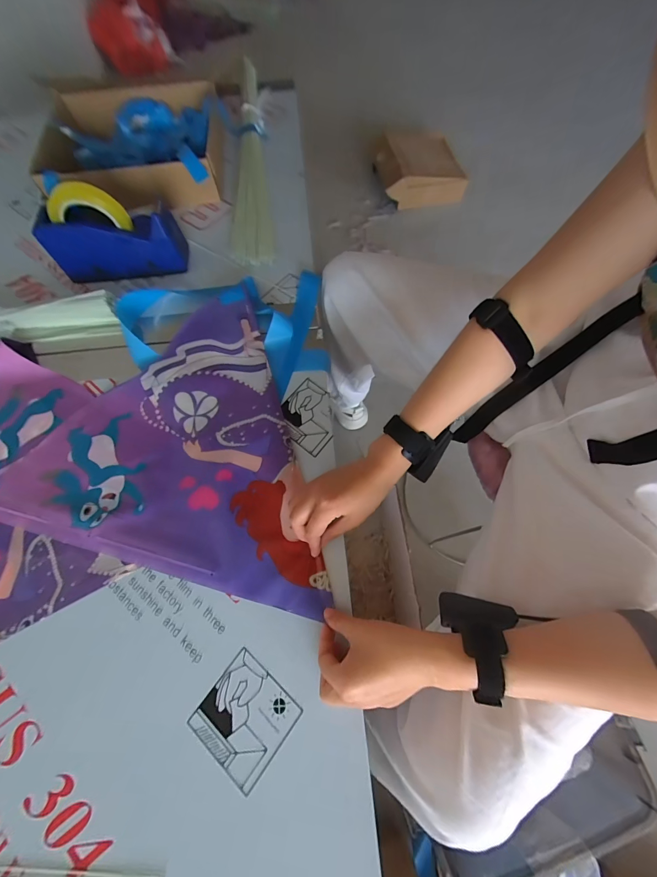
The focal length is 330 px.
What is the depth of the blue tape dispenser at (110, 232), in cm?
53.6
